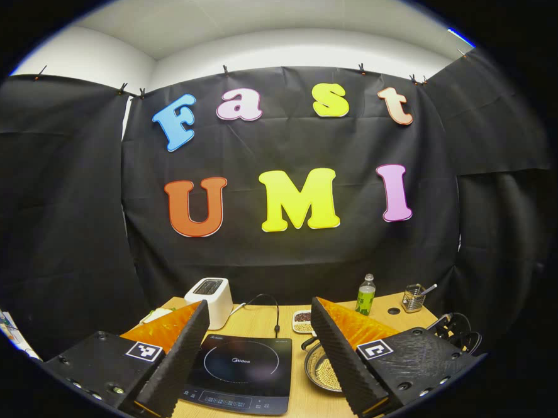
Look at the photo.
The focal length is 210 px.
Please report the distance between the lens and pixel column 415, row 318. Answer in centimetres.
Answer: approximately 49.7 centimeters
For this image, determine the depth of pixel column 321, row 159. Answer in centimetres.
Answer: approximately 82.0 centimeters
Depth to pixel column 202, row 269, please. Answer in centimetres.
Answer: approximately 80.1 centimeters
